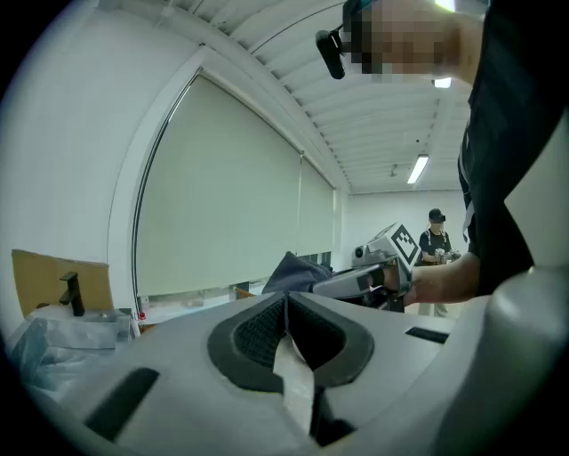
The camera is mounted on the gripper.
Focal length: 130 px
Find out if the surface at (x=329, y=192) is farther than 1 metre from the camera
Answer yes or no.
=> Yes.
Which sits further from the lens, the surface at (x=252, y=114) or the surface at (x=356, y=119)?
=> The surface at (x=356, y=119).
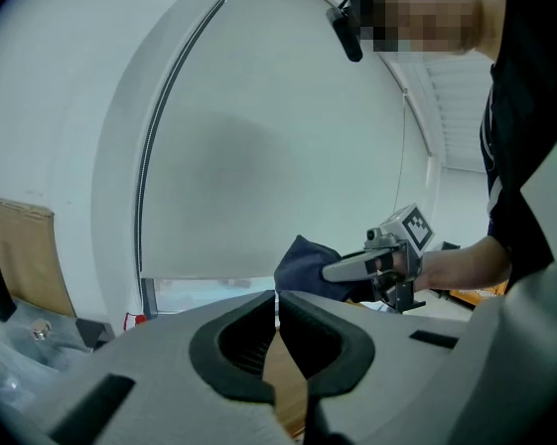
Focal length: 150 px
Find out if the surface at (x=282, y=106) is farther than 0.8 metres from the camera
Answer yes or no.
=> No.
Which sits further from the lens, the surface at (x=343, y=253) or the surface at (x=385, y=211)?
=> The surface at (x=385, y=211).
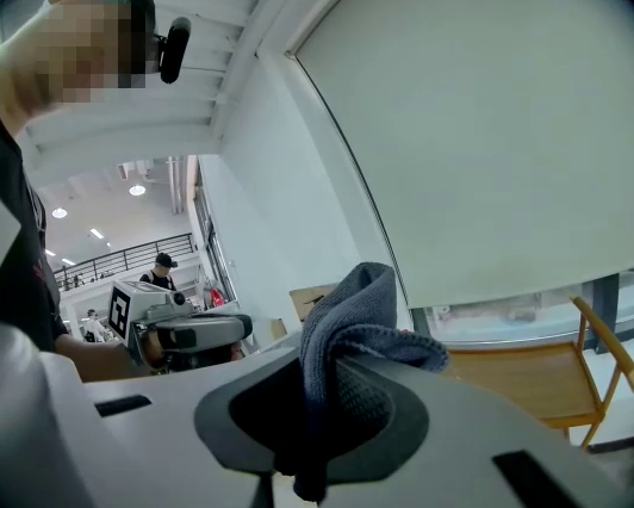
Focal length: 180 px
Find out if the surface at (x=162, y=200) is farther than 3 metres from the camera
Answer yes or no.
=> Yes.
Which sits further from the lens, the surface at (x=433, y=249) or the surface at (x=292, y=103)?
=> The surface at (x=292, y=103).
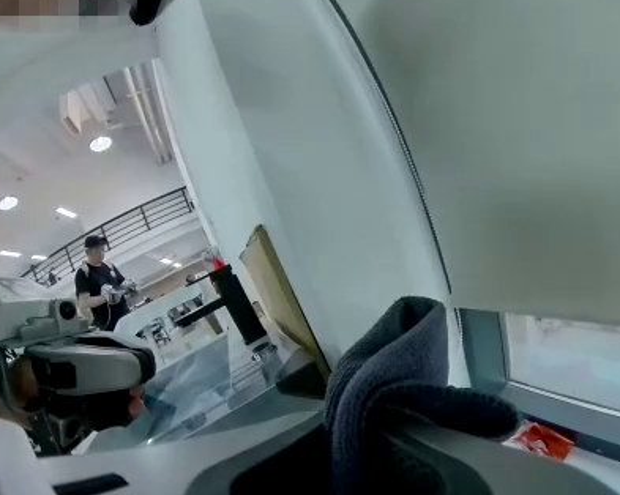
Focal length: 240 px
Find out if the surface at (x=447, y=152) is farther than 0.6 metres from the camera
Answer yes or no.
=> No.
Which sits further from the lens, the surface at (x=447, y=234) or the surface at (x=478, y=101)?
=> The surface at (x=447, y=234).
